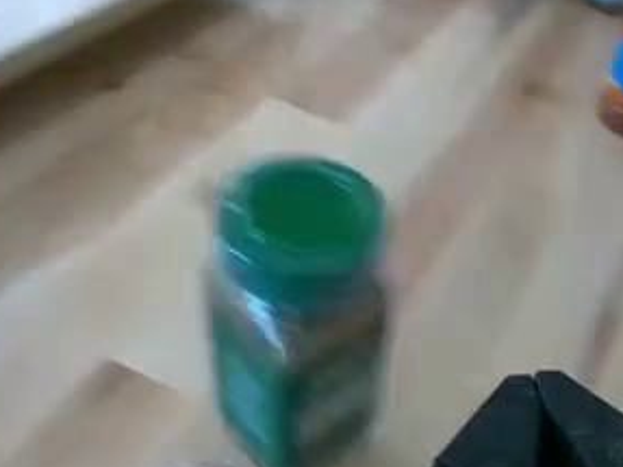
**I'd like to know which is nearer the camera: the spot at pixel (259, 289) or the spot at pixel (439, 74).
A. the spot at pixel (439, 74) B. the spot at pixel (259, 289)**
B

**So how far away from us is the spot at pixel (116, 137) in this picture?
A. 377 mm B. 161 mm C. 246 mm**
A

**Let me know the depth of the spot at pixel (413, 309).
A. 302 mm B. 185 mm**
A

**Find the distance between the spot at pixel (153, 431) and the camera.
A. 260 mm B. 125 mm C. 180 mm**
A

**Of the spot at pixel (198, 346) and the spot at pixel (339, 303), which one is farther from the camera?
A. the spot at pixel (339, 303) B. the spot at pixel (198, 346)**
B

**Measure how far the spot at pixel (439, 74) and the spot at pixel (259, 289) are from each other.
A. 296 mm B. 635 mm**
A

